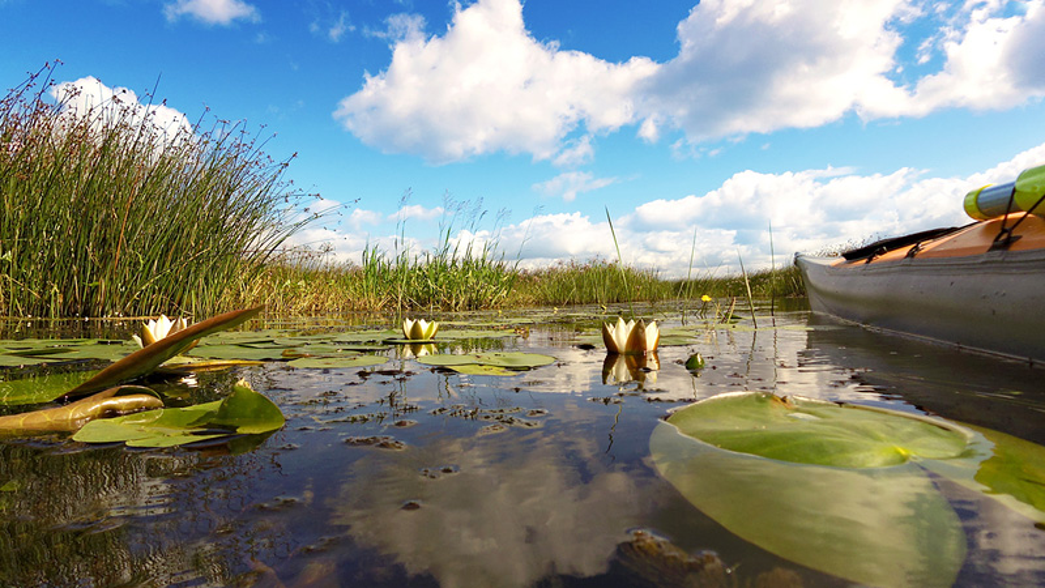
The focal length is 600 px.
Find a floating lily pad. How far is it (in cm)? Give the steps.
Location: (817, 430)
Edges: (670, 417), (965, 446)
Apparent size = √((965 − 670)² + (446 − 417)²) = 296 px
Actual size ≈ 17.0 cm
Depth = focal length × actual size ÷ apparent size = 600 × 17.0 ÷ 296 = 34.5 cm
